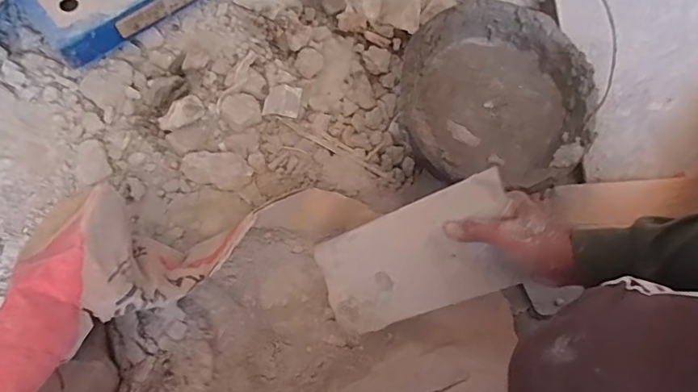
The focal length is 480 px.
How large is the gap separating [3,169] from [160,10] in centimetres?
29.6

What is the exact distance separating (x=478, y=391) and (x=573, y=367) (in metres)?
0.254

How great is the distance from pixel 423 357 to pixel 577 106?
1.211 ft

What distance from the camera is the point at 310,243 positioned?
0.632 metres

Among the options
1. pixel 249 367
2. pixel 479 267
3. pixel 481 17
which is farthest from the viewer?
pixel 481 17

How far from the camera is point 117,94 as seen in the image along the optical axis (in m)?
0.670

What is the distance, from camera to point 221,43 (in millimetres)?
737

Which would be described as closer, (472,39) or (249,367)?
(249,367)

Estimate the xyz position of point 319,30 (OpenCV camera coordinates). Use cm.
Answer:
(-4.5, -25.2, 73.4)

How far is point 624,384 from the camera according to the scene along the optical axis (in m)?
0.258

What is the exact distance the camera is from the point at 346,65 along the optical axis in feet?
2.398

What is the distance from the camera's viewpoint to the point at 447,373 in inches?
22.35

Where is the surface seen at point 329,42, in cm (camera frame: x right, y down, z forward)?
(-3.0, -23.3, 73.0)

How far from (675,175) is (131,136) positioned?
74.2 cm

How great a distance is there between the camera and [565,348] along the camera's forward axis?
28.4 centimetres

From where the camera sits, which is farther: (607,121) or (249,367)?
(607,121)

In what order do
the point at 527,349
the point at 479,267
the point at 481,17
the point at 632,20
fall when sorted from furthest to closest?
the point at 632,20 > the point at 481,17 > the point at 479,267 > the point at 527,349

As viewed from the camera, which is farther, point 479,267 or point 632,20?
point 632,20

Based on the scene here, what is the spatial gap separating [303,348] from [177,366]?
153 millimetres

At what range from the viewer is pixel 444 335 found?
61.2cm

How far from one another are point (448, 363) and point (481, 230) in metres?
0.209

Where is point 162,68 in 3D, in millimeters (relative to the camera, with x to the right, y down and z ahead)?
(-272, -186, 706)

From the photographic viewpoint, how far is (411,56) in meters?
0.571
